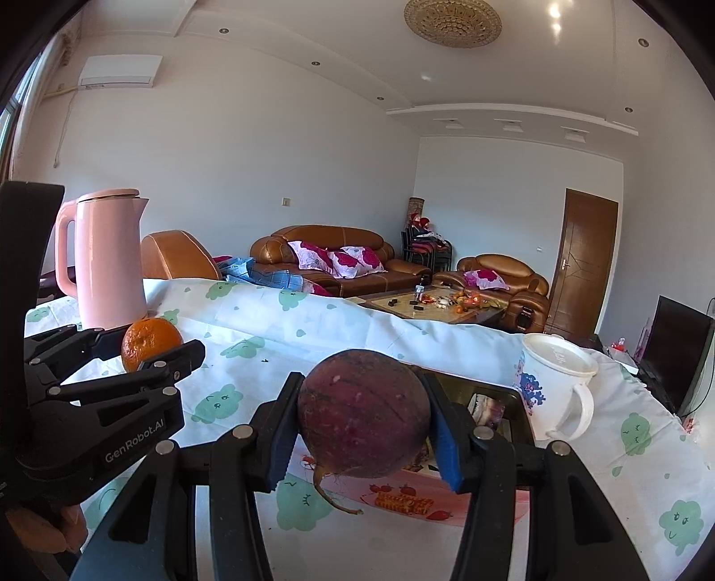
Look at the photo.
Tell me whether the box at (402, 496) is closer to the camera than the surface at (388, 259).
yes
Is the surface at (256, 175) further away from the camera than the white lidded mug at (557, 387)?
yes
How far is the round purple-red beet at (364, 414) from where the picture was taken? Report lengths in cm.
7.8
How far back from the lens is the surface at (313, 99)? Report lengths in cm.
255.6
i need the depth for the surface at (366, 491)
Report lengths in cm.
15.8
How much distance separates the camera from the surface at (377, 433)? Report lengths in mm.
77
